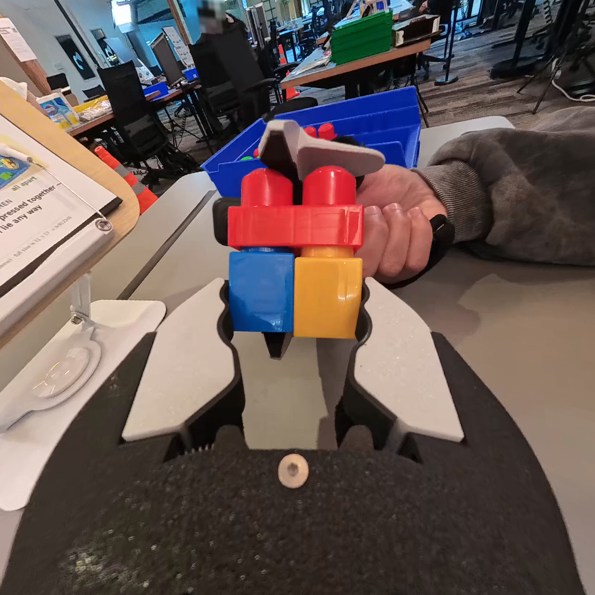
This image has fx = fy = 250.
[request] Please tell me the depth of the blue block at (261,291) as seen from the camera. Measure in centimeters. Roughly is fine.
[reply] approx. 12cm
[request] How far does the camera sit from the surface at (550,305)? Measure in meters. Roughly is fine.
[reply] approx. 0.21m
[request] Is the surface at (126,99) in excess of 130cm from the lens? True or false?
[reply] true
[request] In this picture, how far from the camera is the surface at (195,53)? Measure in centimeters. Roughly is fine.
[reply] approx. 245cm
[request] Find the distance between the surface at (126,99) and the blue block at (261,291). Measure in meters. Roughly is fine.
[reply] approx. 3.08m
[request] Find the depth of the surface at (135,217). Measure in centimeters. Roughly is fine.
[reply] approx. 27cm
